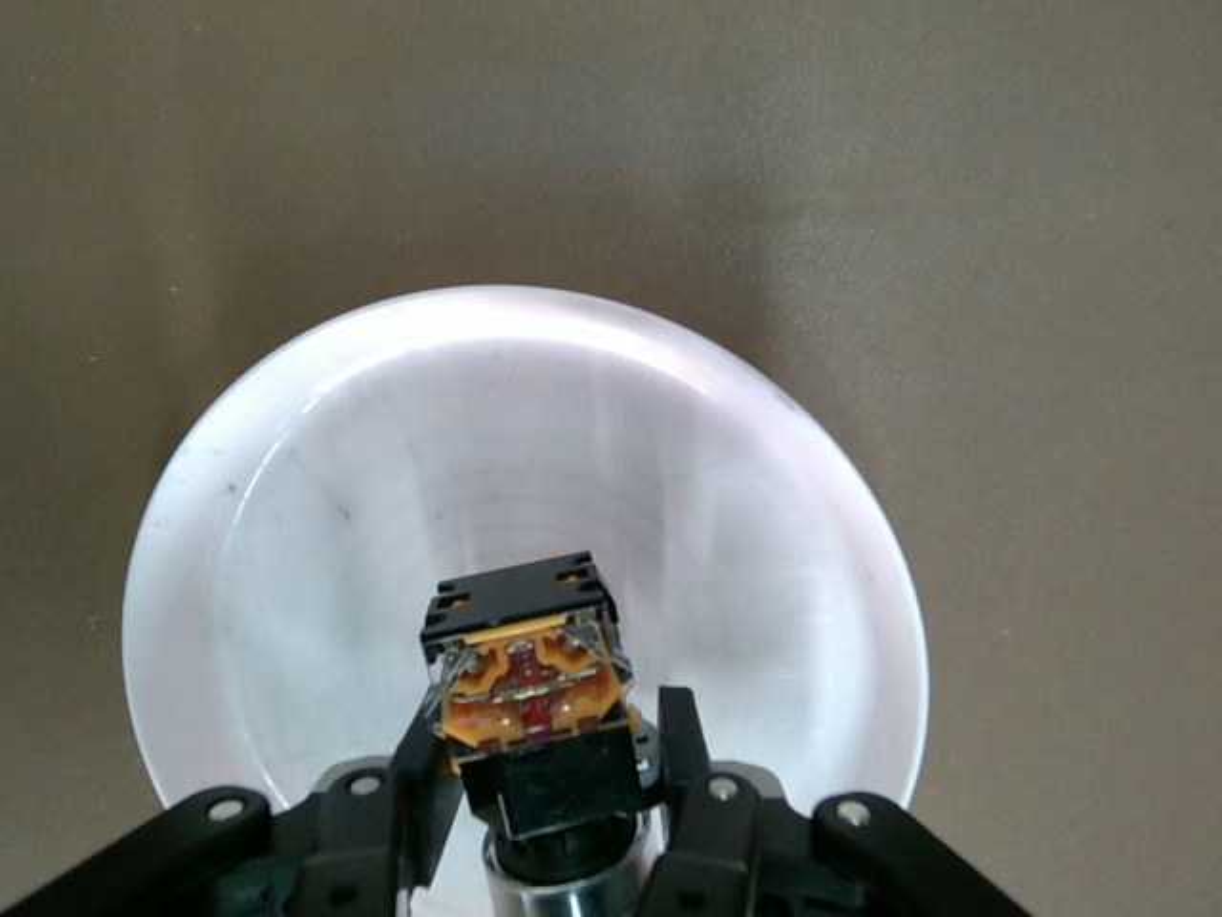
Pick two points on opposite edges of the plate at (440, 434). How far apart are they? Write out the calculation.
Actual size ≈ 17.0 cm
Opposite edges: (136, 546), (898, 549)
Size in pixels = √((898 - 136)² + (549 - 546)²) = 762 px
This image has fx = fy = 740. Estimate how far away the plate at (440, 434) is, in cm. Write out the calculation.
Depth = focal length × actual size / size in pixels = 740 × 17.0 / 762 = 16.5 cm
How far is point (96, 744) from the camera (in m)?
0.20
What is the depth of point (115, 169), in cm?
16.9
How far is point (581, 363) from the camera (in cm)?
16.2
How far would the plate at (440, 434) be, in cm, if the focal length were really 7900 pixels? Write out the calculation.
Depth = focal length × actual size / size in pixels = 7900 × 17.0 / 762 = 176.2 cm
